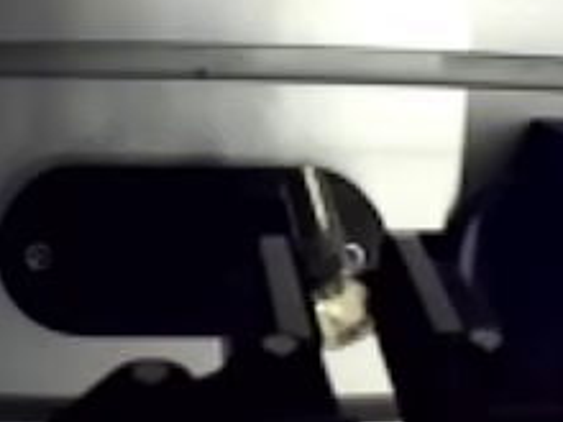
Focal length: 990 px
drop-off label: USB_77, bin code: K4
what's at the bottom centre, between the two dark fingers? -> A small pale yellowish lump, too blurry to identify for sure.
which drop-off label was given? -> USB_77
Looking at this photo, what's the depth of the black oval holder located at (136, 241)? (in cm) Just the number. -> 25.2
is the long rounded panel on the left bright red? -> No, it's black.
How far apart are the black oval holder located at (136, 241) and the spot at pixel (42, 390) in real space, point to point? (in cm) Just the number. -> 5.7
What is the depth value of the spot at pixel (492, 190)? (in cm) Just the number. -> 27.3
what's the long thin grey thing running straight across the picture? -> It's a grey strip or rail along the pale surface.
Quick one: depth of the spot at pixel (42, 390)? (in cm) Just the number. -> 27.2
